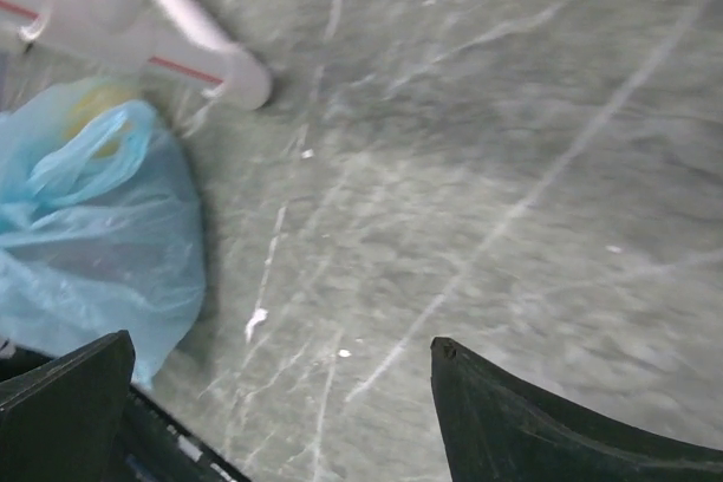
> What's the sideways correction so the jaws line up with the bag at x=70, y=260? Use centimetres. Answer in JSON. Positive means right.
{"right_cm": -16.2}
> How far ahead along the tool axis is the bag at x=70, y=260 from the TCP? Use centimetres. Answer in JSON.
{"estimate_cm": 17.1}
